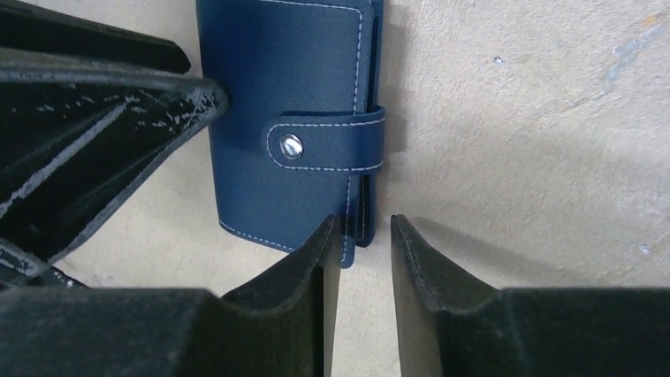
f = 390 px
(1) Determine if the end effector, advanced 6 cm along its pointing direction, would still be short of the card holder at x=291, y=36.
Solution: no
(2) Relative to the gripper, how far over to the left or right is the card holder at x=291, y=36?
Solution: left: 2.5 cm
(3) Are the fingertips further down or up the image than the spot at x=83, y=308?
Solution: up
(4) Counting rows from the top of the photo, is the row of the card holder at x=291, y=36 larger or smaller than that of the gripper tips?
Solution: smaller
